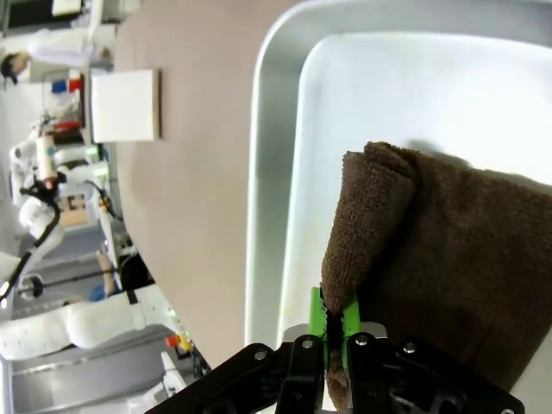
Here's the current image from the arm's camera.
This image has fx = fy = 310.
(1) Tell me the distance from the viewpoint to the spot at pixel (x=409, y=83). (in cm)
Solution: 12.9 centimeters
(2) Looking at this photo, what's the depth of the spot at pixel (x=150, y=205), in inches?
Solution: 22.0 inches
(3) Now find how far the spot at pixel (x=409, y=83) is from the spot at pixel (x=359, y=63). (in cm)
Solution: 3.2 centimeters
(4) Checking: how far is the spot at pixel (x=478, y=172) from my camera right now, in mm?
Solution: 106 millimeters
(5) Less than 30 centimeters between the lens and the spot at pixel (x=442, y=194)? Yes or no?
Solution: yes
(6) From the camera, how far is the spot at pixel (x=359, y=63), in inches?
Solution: 5.9 inches
